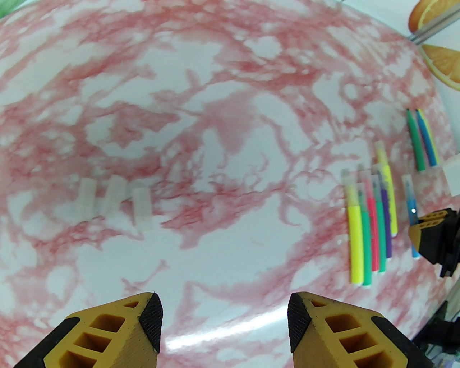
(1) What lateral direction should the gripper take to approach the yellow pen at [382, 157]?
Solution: Right
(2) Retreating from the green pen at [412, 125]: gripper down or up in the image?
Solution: Down
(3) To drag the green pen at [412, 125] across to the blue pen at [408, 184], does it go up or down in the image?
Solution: Down
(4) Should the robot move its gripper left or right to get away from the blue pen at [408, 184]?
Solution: Left
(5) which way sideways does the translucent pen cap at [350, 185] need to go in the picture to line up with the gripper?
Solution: Left
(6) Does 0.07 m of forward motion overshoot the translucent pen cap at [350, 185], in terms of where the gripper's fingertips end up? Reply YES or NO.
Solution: NO
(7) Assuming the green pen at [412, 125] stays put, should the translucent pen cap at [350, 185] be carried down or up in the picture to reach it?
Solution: Up
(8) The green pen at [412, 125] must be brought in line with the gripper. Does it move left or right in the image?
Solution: Left
